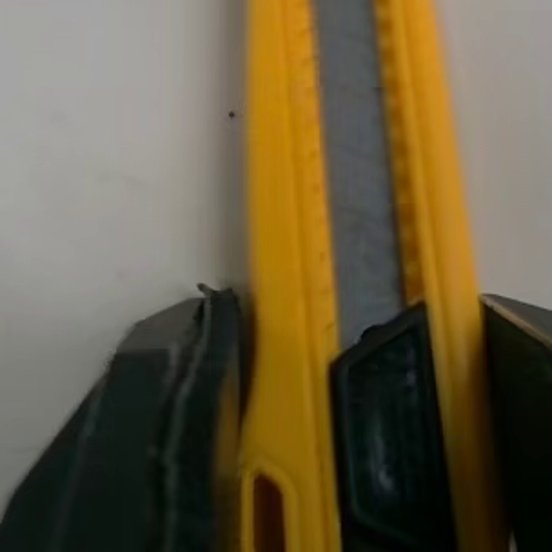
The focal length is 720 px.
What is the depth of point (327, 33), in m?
0.11
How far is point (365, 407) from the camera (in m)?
0.09
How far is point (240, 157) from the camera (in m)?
0.10
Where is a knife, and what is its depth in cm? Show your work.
Position in the image: (365, 218)
Edge pixels: (251, 288), (476, 288)
Apparent size = 476 - 251 = 225 px
Actual size ~ 3.1 cm
Distance from the camera = focal length * actual size / apparent size = 720 * 3.1 / 225 = 9.9 cm
